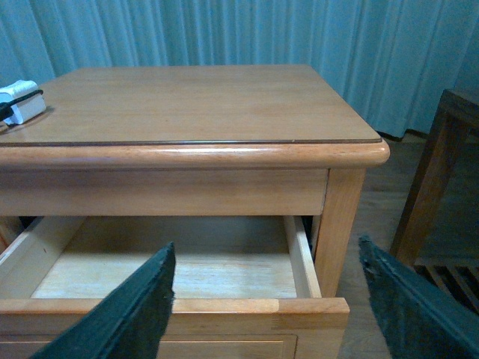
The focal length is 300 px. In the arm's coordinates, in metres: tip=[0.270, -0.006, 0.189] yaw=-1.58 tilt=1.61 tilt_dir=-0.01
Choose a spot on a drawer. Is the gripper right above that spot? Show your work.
Drawer: at (248, 302)
Going straight down, the gripper lands at: (262, 331)
Offset right in the image ≈ -0.005 m
Offset up in the image ≈ 0.088 m
Image right, in the arm's axes = (cos(yaw), sin(yaw)) = (cos(-1.58), sin(-1.58)) = (-0.009, -1.000)
Image up, in the arm's axes = (-sin(yaw), cos(yaw)) = (1.000, -0.009)
Move = offset right × image right + offset up × image up = -0.005 × (-0.009, -1.000) + 0.088 × (1.000, -0.009) = (0.088, 0.004) m
Goal = tip + move = (0.270, -0.006) + (0.088, 0.004) = (0.358, -0.002) m
Length of the move = √(0.088² + 0.004²) = 0.088 m
Lined up (within 0.02 m)? 0.088 ≥ 0.02, so no
